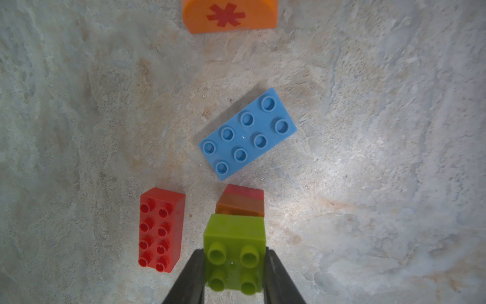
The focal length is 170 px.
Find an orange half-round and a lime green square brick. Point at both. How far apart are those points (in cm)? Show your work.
Orange half-round: at (229, 15), depth ≈ 10.2 cm
Lime green square brick: at (234, 231), depth ≈ 8.6 cm
Offset in the image plane ≈ 11.6 cm
Depth offset = 10.2 − 8.6 = 1.6 cm
Straight-line distance = √(offset in the image plane² + depth offset²) = √(11.6² + 1.6²) = 11.7 cm
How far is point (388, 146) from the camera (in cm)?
11.7
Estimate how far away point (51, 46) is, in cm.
14.0
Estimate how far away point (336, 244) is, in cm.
13.6
